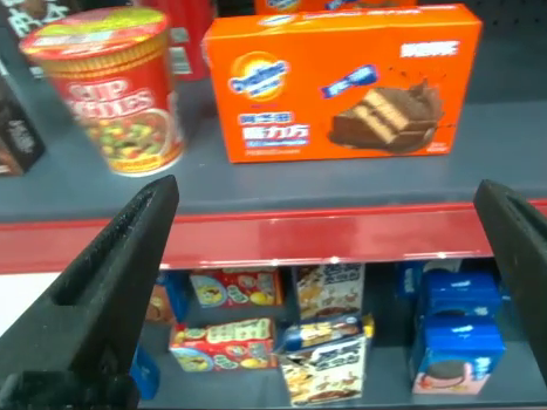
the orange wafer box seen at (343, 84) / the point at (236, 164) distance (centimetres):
10.4
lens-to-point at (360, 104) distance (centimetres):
27.0
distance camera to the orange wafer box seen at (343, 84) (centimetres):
26.1
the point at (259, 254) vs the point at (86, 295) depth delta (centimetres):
20.0
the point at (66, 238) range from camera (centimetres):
29.8
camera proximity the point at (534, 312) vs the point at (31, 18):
point at (534, 312)
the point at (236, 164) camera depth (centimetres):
30.9
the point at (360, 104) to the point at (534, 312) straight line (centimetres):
20.7
